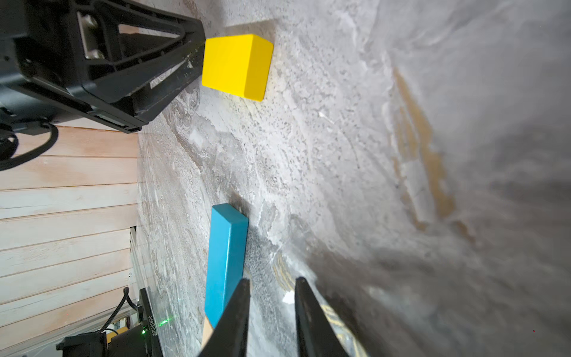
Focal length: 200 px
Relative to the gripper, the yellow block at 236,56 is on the left.
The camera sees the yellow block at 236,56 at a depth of 11 centimeters.
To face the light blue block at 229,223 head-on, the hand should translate 3 centimeters to the left and 0 centimeters up.
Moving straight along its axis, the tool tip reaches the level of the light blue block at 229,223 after 4 centimeters.
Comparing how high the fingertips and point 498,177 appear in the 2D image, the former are lower.
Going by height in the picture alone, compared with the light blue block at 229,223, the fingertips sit lower.
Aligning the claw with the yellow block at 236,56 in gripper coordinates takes 2 centimeters to the left and 9 centimeters up.
